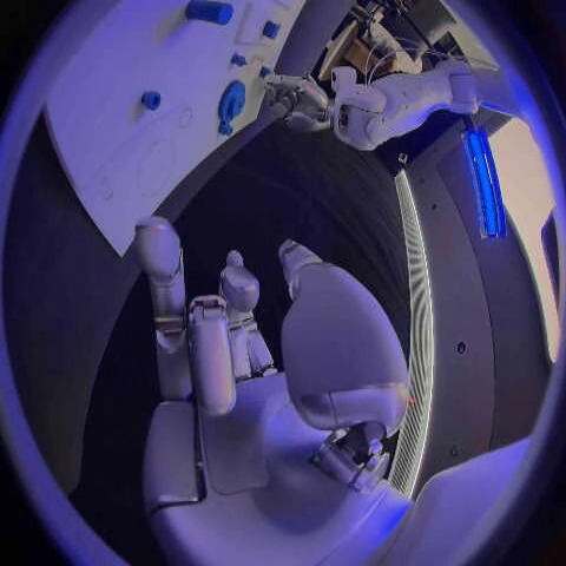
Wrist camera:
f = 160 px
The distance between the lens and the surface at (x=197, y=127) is 6.8 in.
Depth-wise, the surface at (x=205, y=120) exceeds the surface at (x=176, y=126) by 1.7 in.
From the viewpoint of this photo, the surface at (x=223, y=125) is 8.4 in away.
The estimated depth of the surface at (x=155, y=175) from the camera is 5.8 in.
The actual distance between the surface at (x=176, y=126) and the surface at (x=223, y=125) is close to 4.2 in.
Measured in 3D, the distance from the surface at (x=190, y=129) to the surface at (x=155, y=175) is 2.8 in.
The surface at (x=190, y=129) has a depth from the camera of 6.3 in.
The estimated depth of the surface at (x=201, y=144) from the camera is 8.1 in.
